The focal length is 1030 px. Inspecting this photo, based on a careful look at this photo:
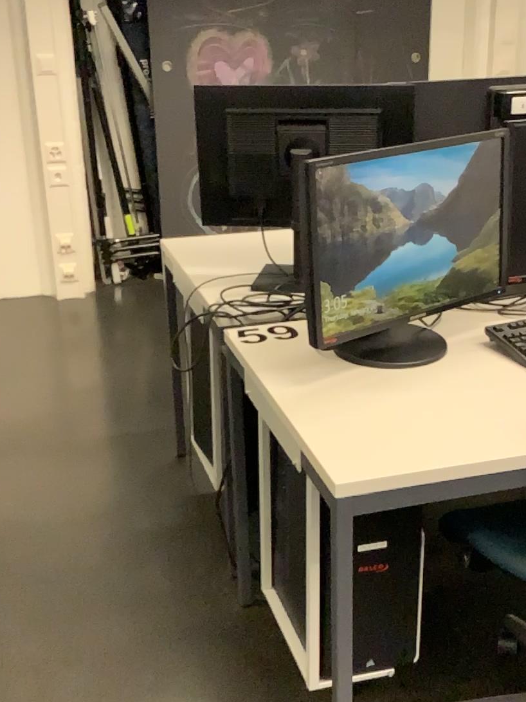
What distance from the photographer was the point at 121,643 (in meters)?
2.45

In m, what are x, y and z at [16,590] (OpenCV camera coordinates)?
(-0.63, 0.61, 2.67)

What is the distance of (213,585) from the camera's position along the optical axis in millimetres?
2659

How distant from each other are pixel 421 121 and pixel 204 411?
1.00 m

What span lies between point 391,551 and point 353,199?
0.70 metres

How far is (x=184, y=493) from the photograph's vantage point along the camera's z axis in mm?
3116

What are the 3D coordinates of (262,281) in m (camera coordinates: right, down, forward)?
(0.00, -0.18, 2.62)

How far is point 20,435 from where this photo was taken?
11.7 feet

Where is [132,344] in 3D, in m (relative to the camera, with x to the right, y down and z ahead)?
(-0.55, -0.03, 4.40)

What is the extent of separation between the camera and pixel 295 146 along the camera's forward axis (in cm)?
257

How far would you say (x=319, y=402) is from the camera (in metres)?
1.93

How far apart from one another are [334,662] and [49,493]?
1525mm

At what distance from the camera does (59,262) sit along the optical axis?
198 inches

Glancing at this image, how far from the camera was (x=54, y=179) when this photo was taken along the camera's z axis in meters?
4.88

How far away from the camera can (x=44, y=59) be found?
4681mm
